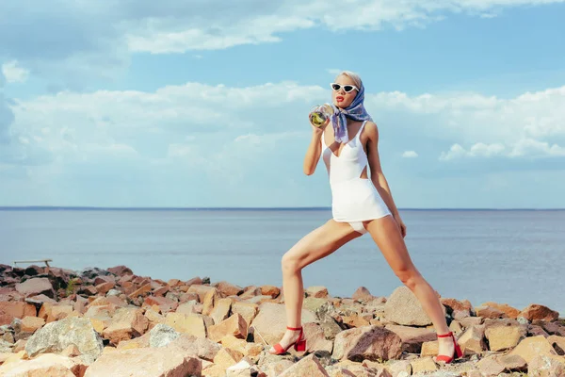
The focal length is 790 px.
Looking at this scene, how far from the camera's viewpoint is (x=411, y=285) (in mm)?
6270

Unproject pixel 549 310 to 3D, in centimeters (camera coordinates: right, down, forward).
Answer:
(333, 152, 984)

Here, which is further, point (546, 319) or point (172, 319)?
point (546, 319)

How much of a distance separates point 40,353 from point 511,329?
4.28 meters

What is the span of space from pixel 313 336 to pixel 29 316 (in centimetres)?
392

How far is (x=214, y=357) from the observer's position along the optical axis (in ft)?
20.5

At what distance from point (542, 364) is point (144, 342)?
3.40m

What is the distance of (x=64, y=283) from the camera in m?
13.0

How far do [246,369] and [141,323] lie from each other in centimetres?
254

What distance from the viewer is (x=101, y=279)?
13594 millimetres

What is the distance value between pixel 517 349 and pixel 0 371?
4.20 meters

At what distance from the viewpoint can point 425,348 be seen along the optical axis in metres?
7.02

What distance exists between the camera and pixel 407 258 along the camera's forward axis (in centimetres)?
613

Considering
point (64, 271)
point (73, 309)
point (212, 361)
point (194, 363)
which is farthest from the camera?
point (64, 271)

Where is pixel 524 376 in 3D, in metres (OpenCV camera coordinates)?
(1.84, 1.43, 6.00)

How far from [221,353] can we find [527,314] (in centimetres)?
510

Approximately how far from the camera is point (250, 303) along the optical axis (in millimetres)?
10016

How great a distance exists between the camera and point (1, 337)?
323 inches

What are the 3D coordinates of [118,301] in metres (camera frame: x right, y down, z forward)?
(-2.17, 1.49, 10.44)

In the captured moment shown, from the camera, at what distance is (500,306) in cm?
1060

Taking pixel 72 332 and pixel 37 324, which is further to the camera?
pixel 37 324

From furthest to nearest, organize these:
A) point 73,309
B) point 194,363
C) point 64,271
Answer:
1. point 64,271
2. point 73,309
3. point 194,363

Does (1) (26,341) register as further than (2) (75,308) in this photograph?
No
